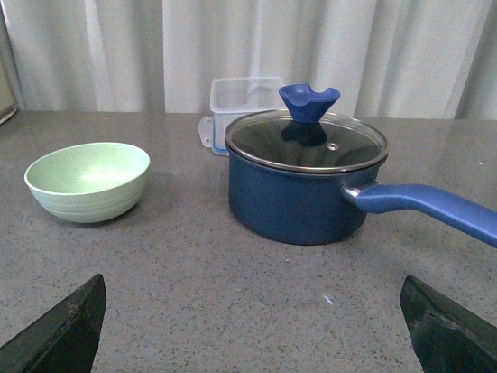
1. How far ahead of your fingertips is the long blue handle at [478, 221], counting only the way the gripper faces? Round it.
12cm
2. Relative to my fingertips, how far to the side is the long blue handle at [478, 221]? Round it.
Right: 17cm
3. Tell the distance of the fingers tips to the green bowl at [85, 183]. Round it.
39cm
